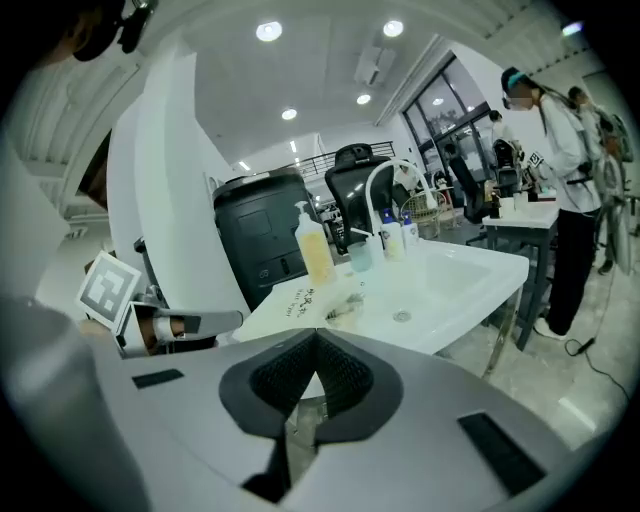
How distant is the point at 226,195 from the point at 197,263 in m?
0.361

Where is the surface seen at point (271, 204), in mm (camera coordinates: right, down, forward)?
(-242, -246, 720)

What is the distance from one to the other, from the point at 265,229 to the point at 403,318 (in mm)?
703

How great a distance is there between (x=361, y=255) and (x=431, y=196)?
0.303m

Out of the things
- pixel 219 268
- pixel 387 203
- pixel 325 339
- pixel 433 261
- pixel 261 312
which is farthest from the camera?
pixel 387 203

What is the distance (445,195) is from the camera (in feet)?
6.834

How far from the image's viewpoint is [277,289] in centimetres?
59.4

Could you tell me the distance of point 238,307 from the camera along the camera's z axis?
618 mm

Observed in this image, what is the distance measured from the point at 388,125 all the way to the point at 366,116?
94.8 cm

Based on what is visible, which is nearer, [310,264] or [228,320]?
[228,320]

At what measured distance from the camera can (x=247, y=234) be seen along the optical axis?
70.3cm

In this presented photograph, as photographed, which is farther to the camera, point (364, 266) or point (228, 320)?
point (364, 266)

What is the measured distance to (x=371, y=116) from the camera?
4.267m

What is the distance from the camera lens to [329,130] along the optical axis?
460.4 cm

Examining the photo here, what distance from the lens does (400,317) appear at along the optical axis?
17.97 inches

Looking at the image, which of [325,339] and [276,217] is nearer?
[325,339]

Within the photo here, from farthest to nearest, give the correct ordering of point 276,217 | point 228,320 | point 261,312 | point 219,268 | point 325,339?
1. point 276,217
2. point 219,268
3. point 261,312
4. point 228,320
5. point 325,339

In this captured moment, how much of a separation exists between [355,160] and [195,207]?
0.940 m

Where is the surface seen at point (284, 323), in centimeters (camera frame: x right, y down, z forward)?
(-7.9, 15.8, 31.8)

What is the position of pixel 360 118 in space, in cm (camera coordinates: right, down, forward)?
(149.3, -495.0, 434.3)

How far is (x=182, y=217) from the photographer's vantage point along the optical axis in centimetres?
42.6

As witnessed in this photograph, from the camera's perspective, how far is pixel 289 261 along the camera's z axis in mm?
766

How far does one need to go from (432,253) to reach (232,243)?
34.77 inches
